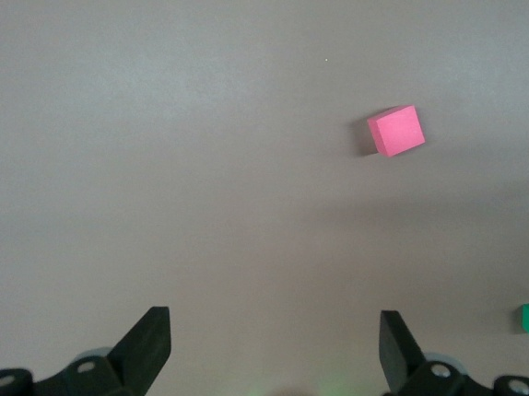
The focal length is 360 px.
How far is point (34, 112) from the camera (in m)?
0.565
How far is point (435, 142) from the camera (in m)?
0.595
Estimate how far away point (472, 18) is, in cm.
55.2
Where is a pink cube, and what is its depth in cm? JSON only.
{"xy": [396, 131], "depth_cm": 52.9}
